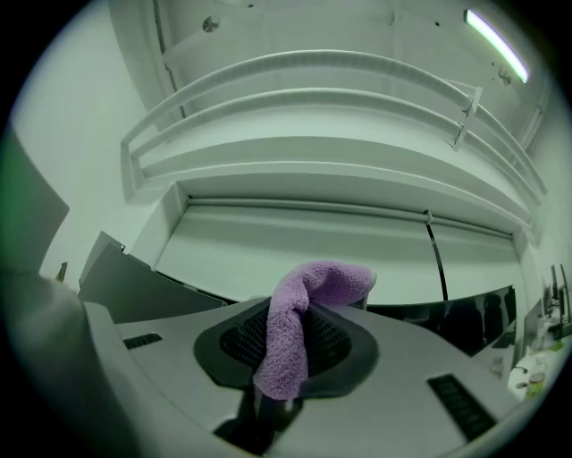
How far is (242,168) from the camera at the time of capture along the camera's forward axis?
2.478ft

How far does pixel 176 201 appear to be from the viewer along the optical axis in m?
0.857

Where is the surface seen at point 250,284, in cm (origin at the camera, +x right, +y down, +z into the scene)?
(-18.1, 25.9, 59.8)

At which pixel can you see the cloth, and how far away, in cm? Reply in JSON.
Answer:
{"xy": [290, 350], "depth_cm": 7.6}

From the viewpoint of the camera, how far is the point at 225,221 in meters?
0.820

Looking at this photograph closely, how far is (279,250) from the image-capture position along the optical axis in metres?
0.679

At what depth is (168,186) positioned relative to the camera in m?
0.814

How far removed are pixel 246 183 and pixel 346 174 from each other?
0.574 meters

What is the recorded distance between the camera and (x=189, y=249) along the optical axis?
2.410 feet

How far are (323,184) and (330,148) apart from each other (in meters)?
0.235

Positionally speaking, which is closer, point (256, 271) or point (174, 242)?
point (256, 271)

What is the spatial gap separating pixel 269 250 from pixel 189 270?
49.3cm

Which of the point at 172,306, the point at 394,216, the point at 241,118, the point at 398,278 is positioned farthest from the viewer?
the point at 241,118

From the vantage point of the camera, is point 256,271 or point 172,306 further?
point 256,271

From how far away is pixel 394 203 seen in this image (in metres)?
0.685

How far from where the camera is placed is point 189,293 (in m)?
0.172

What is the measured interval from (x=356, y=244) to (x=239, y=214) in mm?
710

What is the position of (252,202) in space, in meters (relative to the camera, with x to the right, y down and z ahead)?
(-0.235, -0.169, 0.841)
